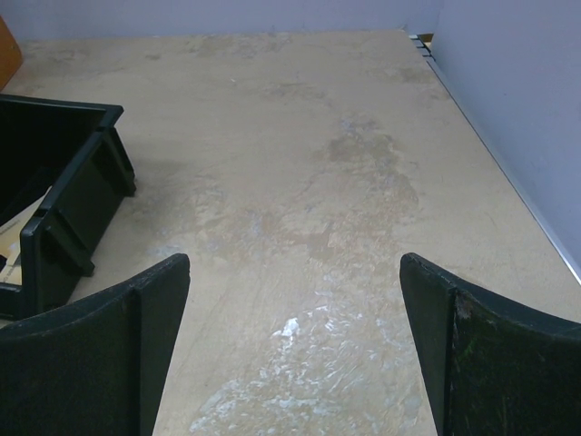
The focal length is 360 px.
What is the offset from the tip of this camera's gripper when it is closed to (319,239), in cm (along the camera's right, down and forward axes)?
(2.1, -0.1, 17.1)

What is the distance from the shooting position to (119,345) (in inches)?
3.59

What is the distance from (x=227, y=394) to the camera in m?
0.239

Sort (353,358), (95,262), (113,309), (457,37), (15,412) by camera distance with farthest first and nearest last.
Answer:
(457,37) → (95,262) → (353,358) → (113,309) → (15,412)

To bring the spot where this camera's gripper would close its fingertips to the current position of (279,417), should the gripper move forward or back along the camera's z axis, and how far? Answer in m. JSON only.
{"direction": "forward", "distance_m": 0.082}

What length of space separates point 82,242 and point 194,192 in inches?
4.44

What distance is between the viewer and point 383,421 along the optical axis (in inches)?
9.16

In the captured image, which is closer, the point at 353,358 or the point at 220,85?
the point at 353,358

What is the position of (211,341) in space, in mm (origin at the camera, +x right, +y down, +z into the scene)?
(-62, 87, 261)

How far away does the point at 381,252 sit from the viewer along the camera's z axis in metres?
0.315

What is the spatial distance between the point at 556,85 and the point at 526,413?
0.407 m

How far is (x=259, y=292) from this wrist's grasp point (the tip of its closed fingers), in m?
0.146

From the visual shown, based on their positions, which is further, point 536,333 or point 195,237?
point 195,237

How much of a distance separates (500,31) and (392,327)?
1.315 ft

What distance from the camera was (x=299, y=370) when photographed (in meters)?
0.251

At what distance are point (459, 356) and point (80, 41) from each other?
662 millimetres

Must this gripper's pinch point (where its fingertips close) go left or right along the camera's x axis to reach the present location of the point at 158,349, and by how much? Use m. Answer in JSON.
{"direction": "left", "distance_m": 0.044}

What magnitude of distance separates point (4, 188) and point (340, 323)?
325mm

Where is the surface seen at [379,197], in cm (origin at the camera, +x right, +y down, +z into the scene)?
(8.2, -2.5, 35.5)

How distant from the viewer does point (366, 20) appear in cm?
58.3

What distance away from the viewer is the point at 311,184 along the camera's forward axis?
36.3 cm

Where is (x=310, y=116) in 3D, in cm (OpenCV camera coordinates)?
(1.6, -12.9, 43.4)

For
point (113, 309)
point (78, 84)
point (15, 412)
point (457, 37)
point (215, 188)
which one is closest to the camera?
point (15, 412)

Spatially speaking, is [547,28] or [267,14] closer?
[547,28]

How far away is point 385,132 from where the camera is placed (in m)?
0.421

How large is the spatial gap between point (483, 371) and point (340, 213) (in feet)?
0.855

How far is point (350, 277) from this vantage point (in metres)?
0.298
